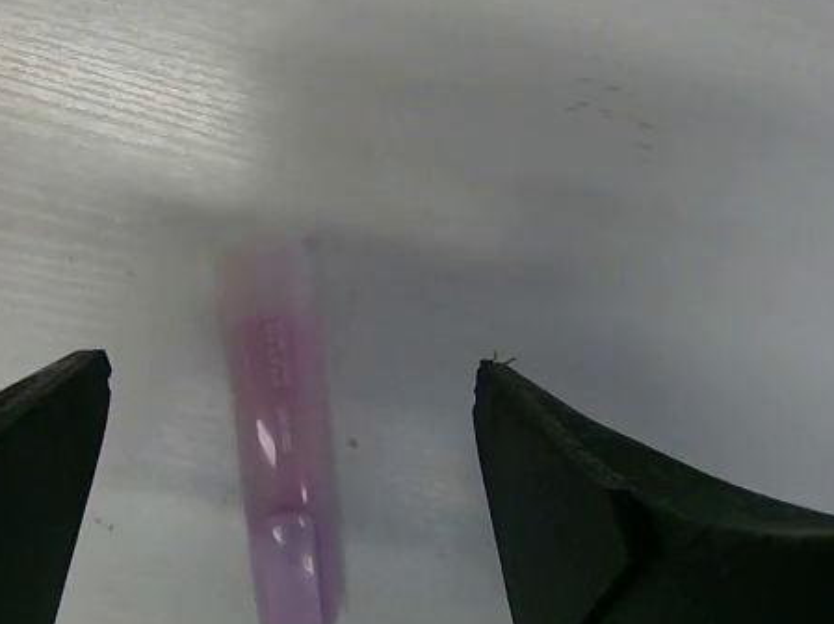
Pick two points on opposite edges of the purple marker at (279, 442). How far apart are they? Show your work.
Real size ≈ 2.5 cm
Opposite edges: (239, 447), (329, 436)
Apparent size = √((329 - 239)² + (447 - 436)²) = 91 px
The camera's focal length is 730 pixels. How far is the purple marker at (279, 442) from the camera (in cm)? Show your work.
Depth = focal length · real size / apparent size = 730 · 2.5 / 91 = 20.1 cm
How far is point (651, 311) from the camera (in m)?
0.20
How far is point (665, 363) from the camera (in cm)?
20.6
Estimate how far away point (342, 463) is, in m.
0.21
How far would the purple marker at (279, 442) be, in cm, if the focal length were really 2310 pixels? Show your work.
Depth = focal length · real size / apparent size = 2310 · 2.5 / 91 = 63.5 cm
